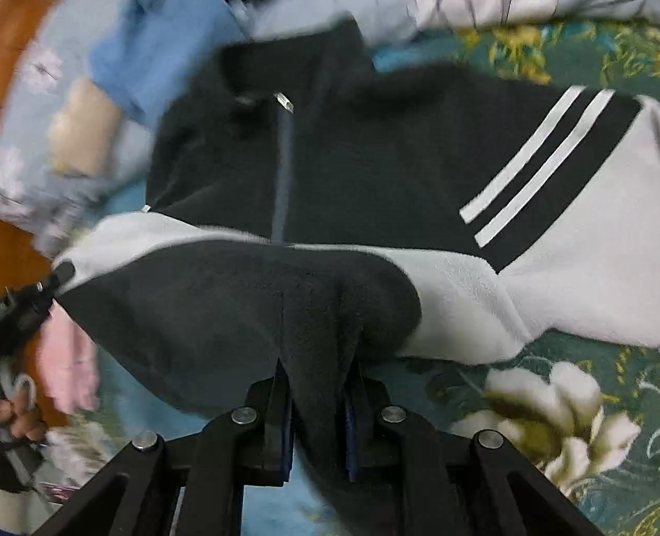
depth check: the spot at pixel (x=496, y=409) beyond the spot at pixel (x=369, y=141)? Reply YES or NO.
Answer: NO
Would you say the spot at pixel (x=151, y=62) sits under 70 cm away from the camera? Reply YES or NO.
Answer: YES
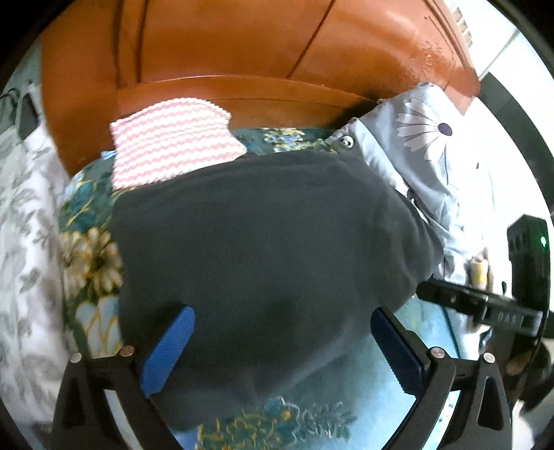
depth check: the spot at pixel (x=278, y=79) beyond the spot at pixel (x=277, y=254)? Reply YES or NO.
Answer: YES
Would you say the spot at pixel (x=237, y=90) sits under 10 cm away from the camera? Reply YES or NO.
Answer: NO
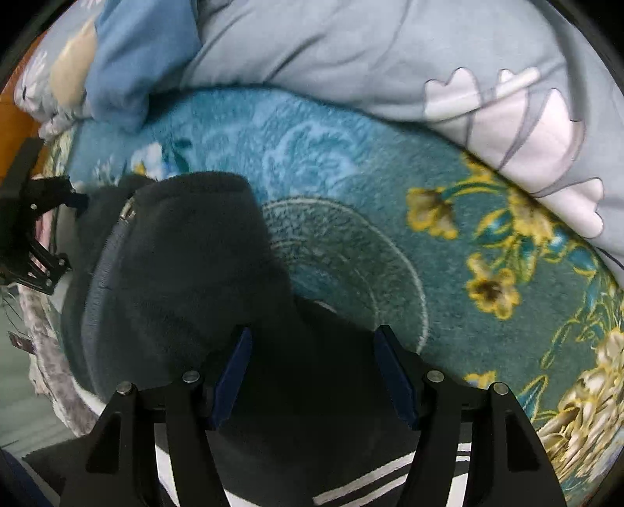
depth check: the spot at pixel (x=368, y=268) beyond the spot at pixel (x=383, y=337)? Reply YES or NO.
Answer: YES
Would you say the spot at pixel (x=306, y=137) sits under 20 cm away from the camera? Reply YES or NO.
Answer: YES
